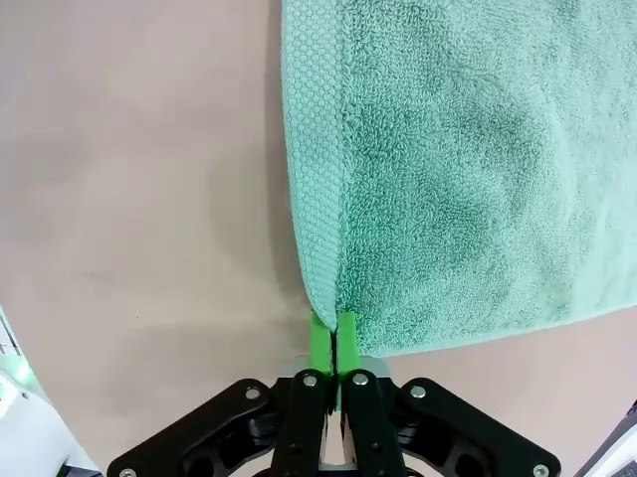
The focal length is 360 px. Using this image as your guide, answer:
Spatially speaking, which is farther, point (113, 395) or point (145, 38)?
point (113, 395)

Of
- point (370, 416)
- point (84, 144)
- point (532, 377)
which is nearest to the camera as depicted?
point (370, 416)

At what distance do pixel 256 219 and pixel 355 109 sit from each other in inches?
2.11

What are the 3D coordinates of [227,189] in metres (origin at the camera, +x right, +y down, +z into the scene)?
(-0.033, -0.020, 0.126)

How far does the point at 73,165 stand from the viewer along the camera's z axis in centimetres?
11.3

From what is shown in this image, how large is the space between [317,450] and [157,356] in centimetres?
10.9

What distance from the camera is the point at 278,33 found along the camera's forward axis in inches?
4.13

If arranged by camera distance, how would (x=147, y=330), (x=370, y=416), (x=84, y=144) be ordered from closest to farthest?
(x=370, y=416) → (x=84, y=144) → (x=147, y=330)

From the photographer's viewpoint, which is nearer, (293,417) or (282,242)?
(293,417)

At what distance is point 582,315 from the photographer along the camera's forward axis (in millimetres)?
186

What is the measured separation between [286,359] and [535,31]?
18.5 centimetres

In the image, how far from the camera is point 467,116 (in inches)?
4.92

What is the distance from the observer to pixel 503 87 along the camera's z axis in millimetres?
122

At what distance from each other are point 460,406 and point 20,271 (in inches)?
7.32

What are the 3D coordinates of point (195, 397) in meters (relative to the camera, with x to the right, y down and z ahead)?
(-0.065, 0.079, 0.169)

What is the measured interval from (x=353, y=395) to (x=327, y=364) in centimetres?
2.0

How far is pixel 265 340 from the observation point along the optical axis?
0.158m

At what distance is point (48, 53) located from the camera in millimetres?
92

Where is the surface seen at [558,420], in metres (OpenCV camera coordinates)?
(0.220, 0.161, 0.252)

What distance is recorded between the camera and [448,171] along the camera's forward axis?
13.3 cm

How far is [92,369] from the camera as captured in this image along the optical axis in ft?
0.508

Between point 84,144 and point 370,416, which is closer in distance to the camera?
point 370,416

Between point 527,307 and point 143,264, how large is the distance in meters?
0.188
